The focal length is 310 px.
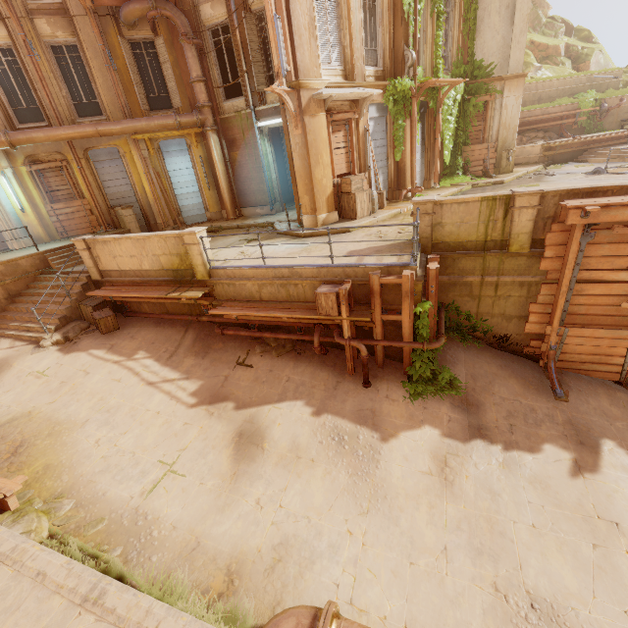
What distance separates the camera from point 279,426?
761cm

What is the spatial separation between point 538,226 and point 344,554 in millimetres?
8479

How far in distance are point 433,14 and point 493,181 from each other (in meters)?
7.54

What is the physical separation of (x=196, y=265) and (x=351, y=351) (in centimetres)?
532

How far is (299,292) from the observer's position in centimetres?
875

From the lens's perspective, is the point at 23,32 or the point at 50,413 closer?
the point at 50,413

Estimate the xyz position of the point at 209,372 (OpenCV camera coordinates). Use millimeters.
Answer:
(-3060, 1710, 9195)

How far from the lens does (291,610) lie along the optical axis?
4.25 meters

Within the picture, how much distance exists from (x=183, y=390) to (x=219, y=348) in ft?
5.42

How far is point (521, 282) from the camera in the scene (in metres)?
8.49

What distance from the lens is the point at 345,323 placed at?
25.8 feet

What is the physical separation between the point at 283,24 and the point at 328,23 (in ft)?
7.51

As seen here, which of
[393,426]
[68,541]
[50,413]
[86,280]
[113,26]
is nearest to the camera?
[68,541]

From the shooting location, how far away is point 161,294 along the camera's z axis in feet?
31.6

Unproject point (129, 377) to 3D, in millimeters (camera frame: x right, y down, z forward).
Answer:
(-5315, 1819, 9023)

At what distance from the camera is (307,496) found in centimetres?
628

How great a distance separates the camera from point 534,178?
52.0 ft

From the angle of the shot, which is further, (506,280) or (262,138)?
(262,138)

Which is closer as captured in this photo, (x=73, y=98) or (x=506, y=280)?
(x=506, y=280)

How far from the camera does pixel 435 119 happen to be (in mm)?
15125

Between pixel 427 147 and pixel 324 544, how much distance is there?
55.2 feet

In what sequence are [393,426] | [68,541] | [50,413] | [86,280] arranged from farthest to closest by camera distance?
[86,280] > [50,413] > [393,426] > [68,541]

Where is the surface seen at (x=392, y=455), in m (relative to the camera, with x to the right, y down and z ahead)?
(1.71, 3.10, 6.88)
